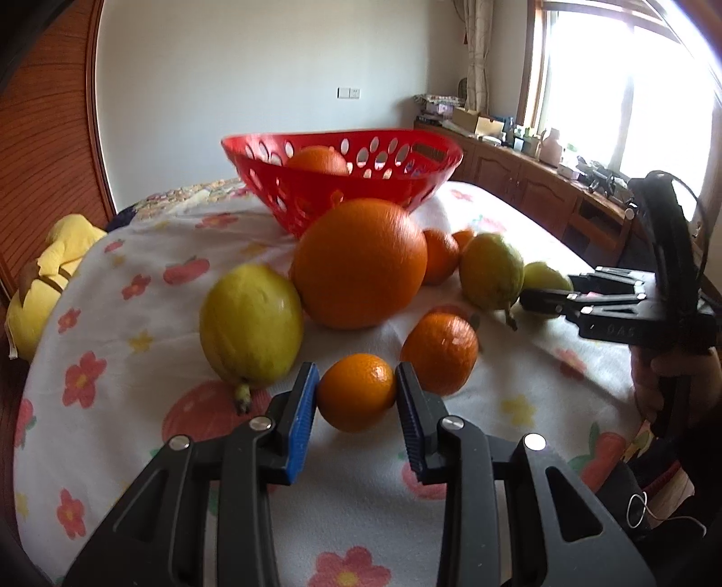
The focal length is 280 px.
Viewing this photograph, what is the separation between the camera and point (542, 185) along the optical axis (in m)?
1.08

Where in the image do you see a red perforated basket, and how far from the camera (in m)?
(316, 199), 0.190 m

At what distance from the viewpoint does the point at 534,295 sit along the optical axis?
0.611 feet

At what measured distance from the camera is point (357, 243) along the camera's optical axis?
141 mm

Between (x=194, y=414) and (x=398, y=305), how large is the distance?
0.14 metres

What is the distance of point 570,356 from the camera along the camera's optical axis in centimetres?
17.6

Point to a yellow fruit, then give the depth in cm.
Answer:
(250, 325), 12.1 cm

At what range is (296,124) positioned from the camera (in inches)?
66.18

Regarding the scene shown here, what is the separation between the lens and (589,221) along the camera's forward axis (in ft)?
2.95

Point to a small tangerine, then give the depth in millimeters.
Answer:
[356, 391], 102 millimeters

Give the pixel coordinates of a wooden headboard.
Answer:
(45,136)

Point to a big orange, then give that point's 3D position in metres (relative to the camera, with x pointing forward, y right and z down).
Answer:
[358, 264], at (0.142, 0.000, -0.018)

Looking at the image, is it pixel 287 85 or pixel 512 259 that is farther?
pixel 287 85

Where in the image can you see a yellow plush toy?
[49,280]

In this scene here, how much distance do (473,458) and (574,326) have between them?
224 millimetres

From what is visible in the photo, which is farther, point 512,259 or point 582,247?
point 582,247

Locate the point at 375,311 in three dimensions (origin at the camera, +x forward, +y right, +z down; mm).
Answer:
(159, 10, 7)

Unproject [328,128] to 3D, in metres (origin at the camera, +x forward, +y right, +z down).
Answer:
(1.780, -0.228, -1.275)

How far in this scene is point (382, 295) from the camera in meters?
0.15

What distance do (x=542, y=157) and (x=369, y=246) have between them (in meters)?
1.71

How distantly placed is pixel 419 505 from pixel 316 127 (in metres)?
2.17

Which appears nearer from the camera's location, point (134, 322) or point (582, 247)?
point (134, 322)

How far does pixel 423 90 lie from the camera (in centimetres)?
175.2
